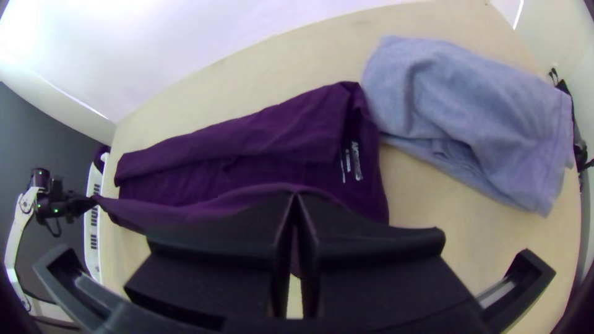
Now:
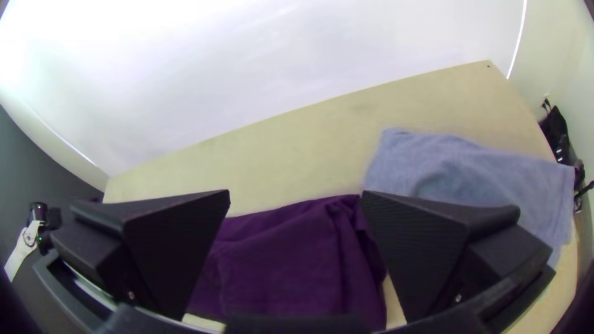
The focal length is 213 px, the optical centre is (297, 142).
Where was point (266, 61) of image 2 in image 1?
out of view
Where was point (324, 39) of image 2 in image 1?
out of view
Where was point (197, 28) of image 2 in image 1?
out of view
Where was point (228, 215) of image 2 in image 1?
[235, 120]
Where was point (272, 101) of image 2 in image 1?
[279, 29]
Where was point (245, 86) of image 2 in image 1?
[254, 15]
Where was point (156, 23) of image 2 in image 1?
out of view
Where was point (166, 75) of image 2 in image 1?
[177, 10]
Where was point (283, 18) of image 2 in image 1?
out of view
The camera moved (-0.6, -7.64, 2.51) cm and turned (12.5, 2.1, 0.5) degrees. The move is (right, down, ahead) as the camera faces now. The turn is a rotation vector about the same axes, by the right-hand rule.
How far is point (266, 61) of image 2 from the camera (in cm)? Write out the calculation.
In image 1: out of view, so can't triangulate
Depth ≈ 42.5 cm
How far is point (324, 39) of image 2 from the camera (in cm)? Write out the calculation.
In image 1: out of view, so can't triangulate
Depth ≈ 39.0 cm
